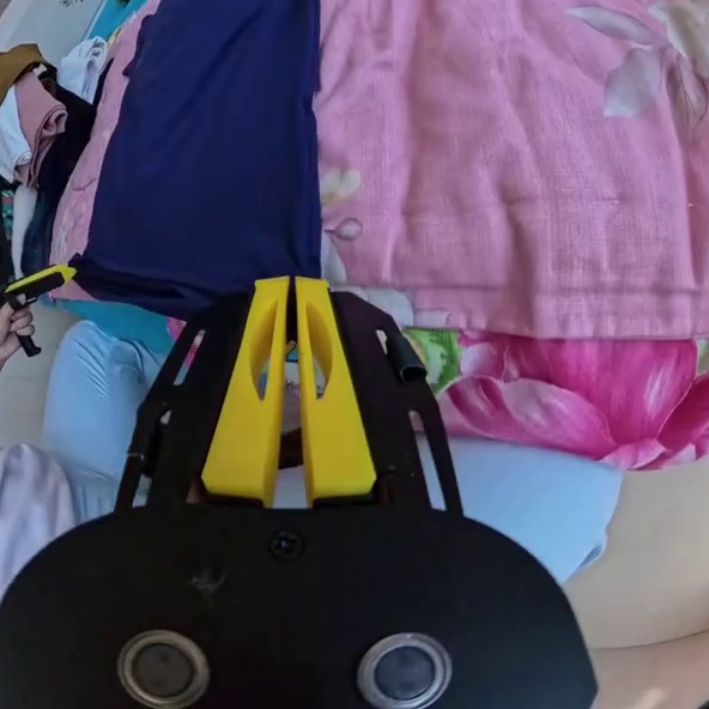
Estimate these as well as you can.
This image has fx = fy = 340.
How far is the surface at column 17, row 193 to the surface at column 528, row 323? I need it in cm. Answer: 105.2 cm
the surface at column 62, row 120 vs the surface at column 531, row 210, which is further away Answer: the surface at column 62, row 120
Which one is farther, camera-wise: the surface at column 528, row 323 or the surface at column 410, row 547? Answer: the surface at column 528, row 323
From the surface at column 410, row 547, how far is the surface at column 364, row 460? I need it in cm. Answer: 2.1 cm
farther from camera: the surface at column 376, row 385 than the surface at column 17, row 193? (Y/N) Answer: N
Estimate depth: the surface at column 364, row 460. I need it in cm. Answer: 7.0 cm
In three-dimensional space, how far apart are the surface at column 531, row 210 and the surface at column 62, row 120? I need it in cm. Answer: 81.6 cm
